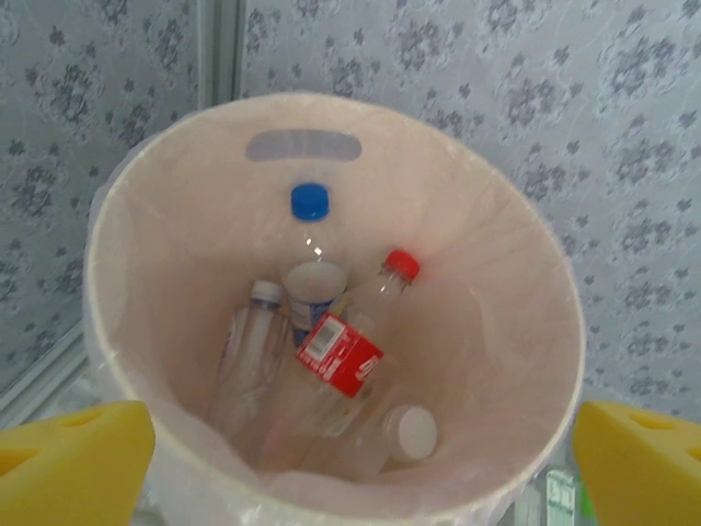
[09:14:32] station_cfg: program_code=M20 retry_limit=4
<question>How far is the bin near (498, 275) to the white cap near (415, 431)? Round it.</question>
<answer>Around 14 centimeters</answer>
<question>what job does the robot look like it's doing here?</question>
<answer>It looks like it's picking up or dropping off plastic bottles at a bin.</answer>
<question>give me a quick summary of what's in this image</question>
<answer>A view down into a pale round bin holding several clear plastic bottles and a cup, with floral wallpaper behind it and yellow gripper fingers at both lower edges.</answer>
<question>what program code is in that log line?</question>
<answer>The program code is M20.</answer>
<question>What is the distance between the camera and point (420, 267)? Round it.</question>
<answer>Around 38 centimeters</answer>
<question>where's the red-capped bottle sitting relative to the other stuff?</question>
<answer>It's inside the bin, to the right of the paper-like cup.</answer>
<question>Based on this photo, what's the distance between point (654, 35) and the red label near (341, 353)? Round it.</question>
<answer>Around 34 centimeters</answer>
